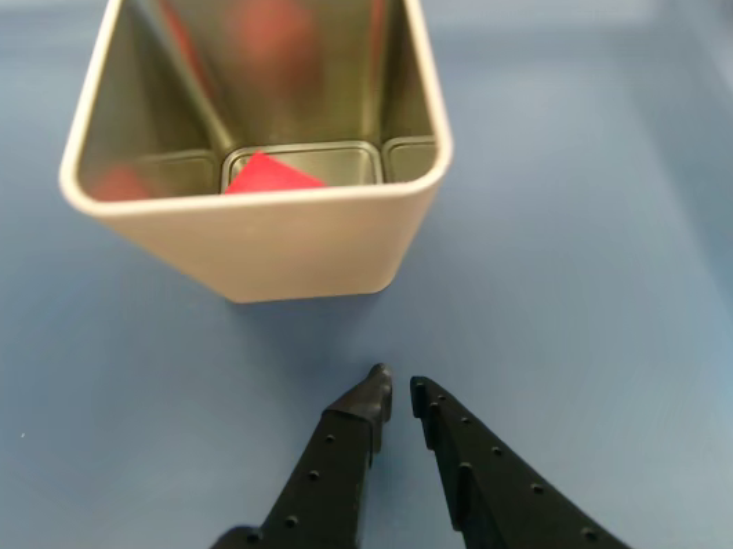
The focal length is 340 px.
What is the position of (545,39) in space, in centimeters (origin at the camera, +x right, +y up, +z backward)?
(10.6, 13.9, -19.7)

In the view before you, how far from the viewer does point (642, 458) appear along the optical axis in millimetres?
158

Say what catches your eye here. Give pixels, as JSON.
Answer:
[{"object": "red cube", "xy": [272, 180]}, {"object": "container", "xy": [286, 240]}]

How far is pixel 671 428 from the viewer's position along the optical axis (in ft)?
0.527

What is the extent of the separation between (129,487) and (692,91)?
0.348 meters

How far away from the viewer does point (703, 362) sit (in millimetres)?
164

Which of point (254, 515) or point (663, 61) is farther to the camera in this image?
point (663, 61)

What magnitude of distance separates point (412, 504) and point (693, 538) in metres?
0.119

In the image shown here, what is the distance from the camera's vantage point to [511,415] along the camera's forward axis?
158mm

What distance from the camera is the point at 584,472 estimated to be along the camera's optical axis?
0.155 metres

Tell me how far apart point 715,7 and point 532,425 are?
11.10 inches

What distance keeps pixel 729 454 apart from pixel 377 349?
0.526ft

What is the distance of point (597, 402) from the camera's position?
0.528ft

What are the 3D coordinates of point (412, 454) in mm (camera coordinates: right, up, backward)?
(19, -76, -150)

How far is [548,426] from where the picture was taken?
0.519 feet

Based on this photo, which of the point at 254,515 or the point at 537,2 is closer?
the point at 254,515

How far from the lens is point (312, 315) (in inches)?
6.33
